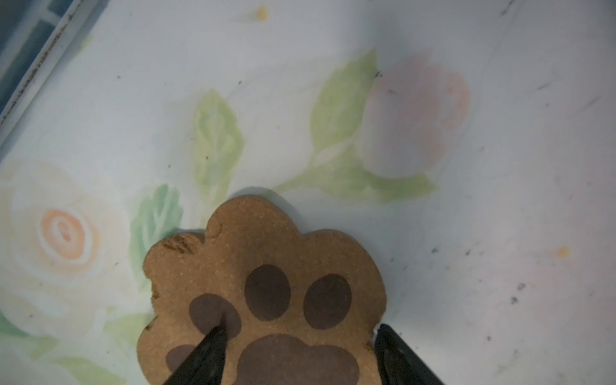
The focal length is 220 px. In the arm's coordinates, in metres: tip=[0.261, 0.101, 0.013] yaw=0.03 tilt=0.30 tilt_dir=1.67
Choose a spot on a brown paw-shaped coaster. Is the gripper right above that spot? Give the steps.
Brown paw-shaped coaster: pixel (266, 273)
Spot straight below the gripper: (299, 325)
Gap right in the image ~ -0.014 m
Gap up in the image ~ 0.023 m
Image right, in the arm's axes = (cos(yaw), sin(yaw)) = (cos(0.03), sin(0.03)) = (1.000, 0.030)
Image up, in the arm's axes = (-sin(yaw), cos(yaw)) = (-0.030, 1.000)
Move = gap right * image right + gap up * image up = -0.014 * (1.000, 0.030) + 0.023 * (-0.030, 1.000) = (-0.015, 0.023) m
New position = tip + move = (0.261, 0.101) + (-0.015, 0.023) = (0.246, 0.124) m
Length of the move = sqrt((-0.015)**2 + 0.023**2) = 0.027 m
Lined up (within 0.02 m)? 0.027 >= 0.02, so no
